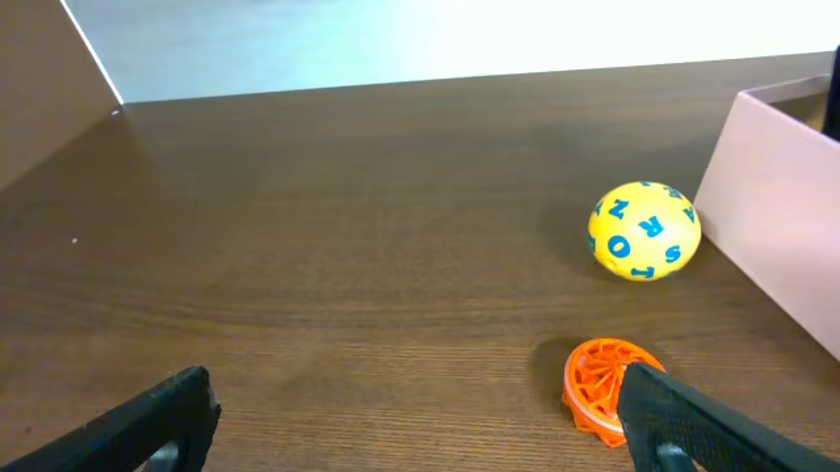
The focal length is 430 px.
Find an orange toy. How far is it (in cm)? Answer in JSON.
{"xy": [599, 359], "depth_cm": 22.5}
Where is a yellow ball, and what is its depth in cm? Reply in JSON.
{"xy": [643, 220], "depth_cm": 25.3}
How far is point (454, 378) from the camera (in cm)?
25.2
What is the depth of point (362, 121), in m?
0.519
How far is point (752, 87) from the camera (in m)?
0.478
